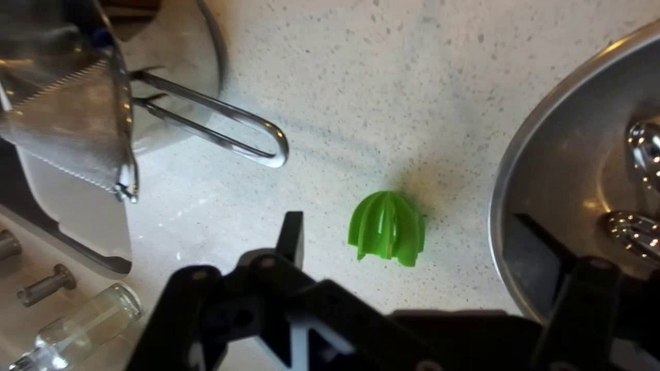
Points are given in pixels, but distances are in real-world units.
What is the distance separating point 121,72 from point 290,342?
8.55 inches

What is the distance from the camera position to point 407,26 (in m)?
0.256

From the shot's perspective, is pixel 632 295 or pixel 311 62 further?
pixel 311 62

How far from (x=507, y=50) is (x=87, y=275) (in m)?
0.694

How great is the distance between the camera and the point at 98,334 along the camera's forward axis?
0.548 metres

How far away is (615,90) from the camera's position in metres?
0.197

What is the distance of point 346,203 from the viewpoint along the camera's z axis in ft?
1.101

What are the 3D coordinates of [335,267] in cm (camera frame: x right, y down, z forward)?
(0.3, 7.9, 37.1)

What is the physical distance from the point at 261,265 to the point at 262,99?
24.5 centimetres

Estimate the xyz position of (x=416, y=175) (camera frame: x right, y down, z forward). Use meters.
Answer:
(0.066, -0.009, 0.295)

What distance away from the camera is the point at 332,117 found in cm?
30.8

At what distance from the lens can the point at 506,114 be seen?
0.250m

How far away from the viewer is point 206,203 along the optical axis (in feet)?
1.388

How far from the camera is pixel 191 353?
81mm

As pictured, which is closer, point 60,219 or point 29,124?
point 29,124

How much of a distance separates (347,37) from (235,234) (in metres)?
0.247

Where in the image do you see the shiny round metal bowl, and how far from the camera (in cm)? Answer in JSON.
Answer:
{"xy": [546, 159], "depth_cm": 20.7}

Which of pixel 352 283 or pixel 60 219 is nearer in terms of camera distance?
pixel 352 283
